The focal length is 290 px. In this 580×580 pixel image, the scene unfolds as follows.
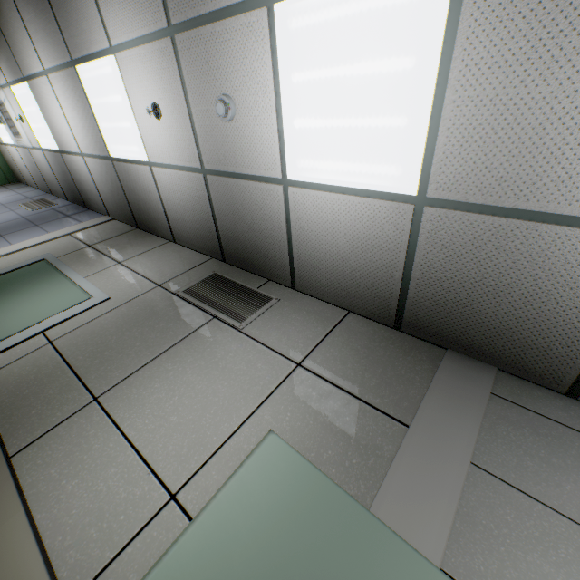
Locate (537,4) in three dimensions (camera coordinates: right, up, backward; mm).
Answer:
(902, 1041, -1056)

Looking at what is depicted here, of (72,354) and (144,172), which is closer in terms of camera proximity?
(72,354)

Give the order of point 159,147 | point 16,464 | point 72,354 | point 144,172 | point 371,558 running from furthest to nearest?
1. point 144,172
2. point 159,147
3. point 72,354
4. point 16,464
5. point 371,558

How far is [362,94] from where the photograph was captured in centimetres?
157

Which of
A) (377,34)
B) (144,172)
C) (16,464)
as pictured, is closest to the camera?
(377,34)

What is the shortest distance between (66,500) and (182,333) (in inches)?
46.6

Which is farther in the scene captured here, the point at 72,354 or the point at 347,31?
the point at 72,354

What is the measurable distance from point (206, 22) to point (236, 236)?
1.59 metres

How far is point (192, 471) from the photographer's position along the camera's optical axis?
1491 mm

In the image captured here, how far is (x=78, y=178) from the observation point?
502 centimetres

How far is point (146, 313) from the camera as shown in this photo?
8.68 feet

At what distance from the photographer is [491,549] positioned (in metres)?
1.16

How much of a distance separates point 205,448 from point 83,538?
23.4 inches

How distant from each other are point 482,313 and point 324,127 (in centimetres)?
147

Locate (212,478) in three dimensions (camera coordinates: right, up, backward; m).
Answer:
(-0.39, -0.95, -1.46)

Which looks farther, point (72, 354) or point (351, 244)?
point (72, 354)

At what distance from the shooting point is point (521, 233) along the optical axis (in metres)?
1.42

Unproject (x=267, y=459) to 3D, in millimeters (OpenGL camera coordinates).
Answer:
(-98, -750, -1280)

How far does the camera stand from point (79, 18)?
2.81 metres

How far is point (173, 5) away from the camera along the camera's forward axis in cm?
206

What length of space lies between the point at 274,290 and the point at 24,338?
216cm

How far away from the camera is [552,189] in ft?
4.17

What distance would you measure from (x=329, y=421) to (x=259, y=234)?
1.70 metres
